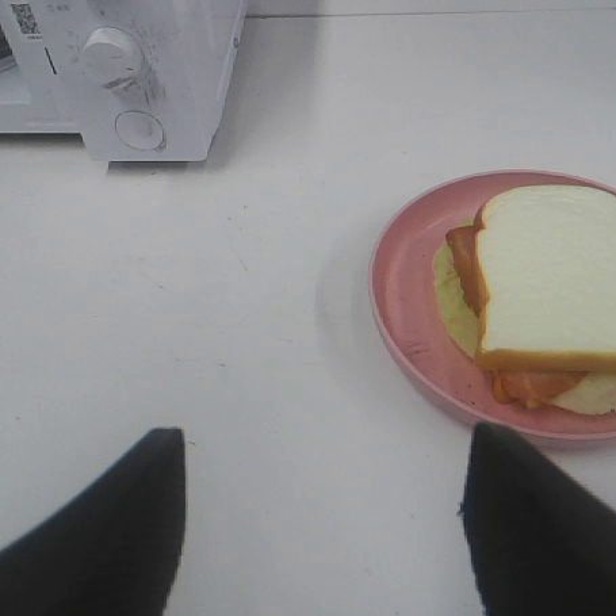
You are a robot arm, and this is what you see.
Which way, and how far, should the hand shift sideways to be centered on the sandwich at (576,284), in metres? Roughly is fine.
0.15 to the right
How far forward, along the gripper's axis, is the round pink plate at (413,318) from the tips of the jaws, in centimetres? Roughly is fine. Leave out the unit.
29
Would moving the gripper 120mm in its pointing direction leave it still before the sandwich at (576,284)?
Yes
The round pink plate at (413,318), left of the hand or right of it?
right
